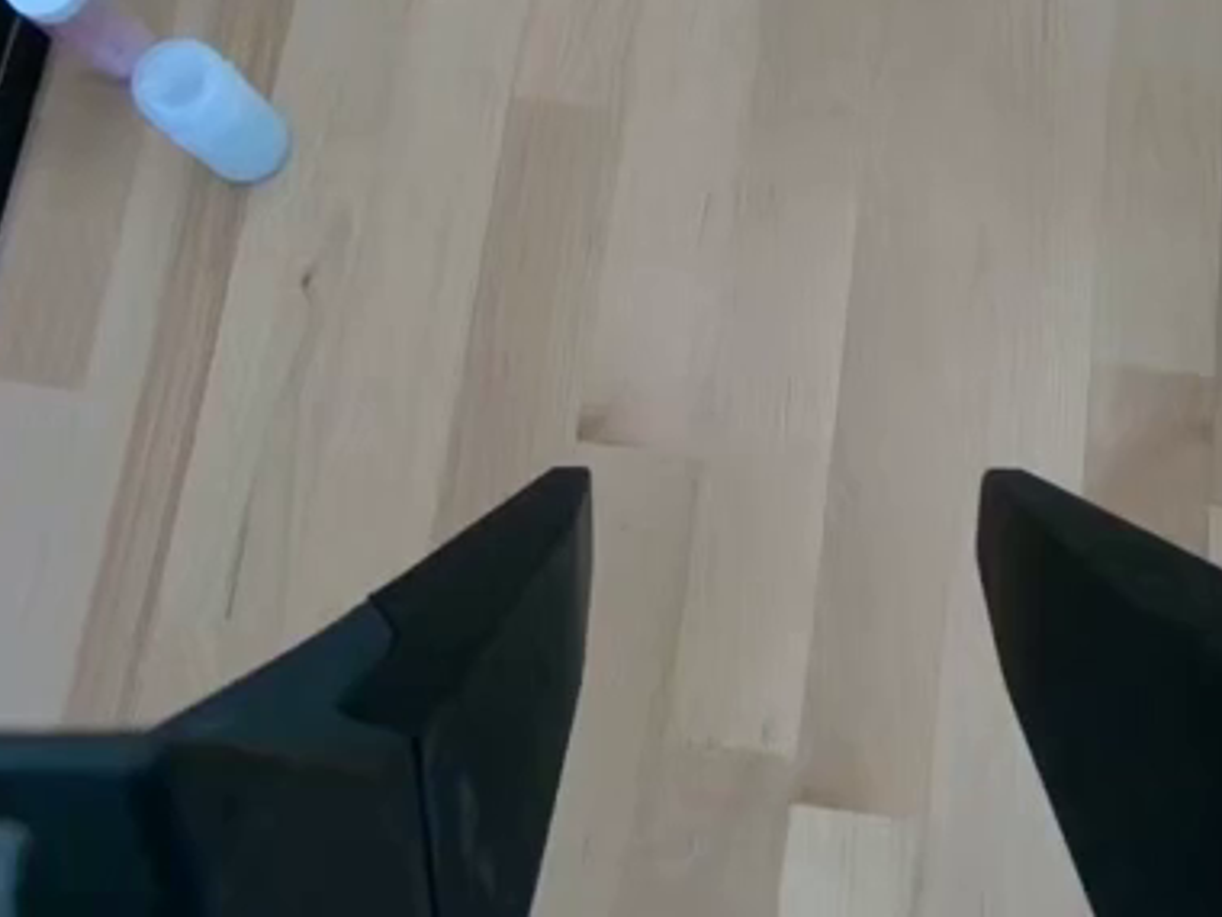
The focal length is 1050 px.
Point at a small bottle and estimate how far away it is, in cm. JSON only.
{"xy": [204, 107], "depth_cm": 35.4}
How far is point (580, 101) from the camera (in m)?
0.414
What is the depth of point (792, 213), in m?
0.406
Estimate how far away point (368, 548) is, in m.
0.381
